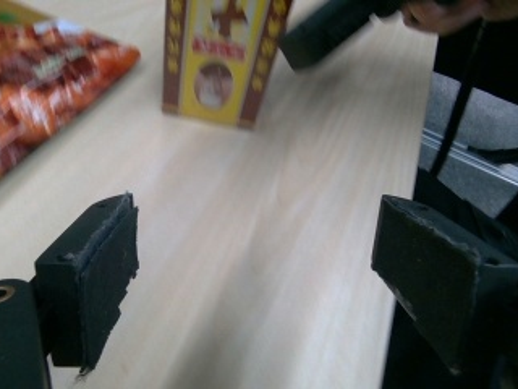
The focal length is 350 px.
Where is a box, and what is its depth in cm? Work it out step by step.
Pixel: (224, 33)
Endpoints: (164, 59), (272, 64)
Apparent size = √((272 − 164)² + (64 − 59)²) = 108 px
Real size ≈ 6.0 cm
Depth = focal length × real size / apparent size = 350 × 6.0 / 108 = 19.4 cm
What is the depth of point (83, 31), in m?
0.247
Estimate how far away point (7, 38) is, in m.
0.222
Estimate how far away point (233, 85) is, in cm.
20.2
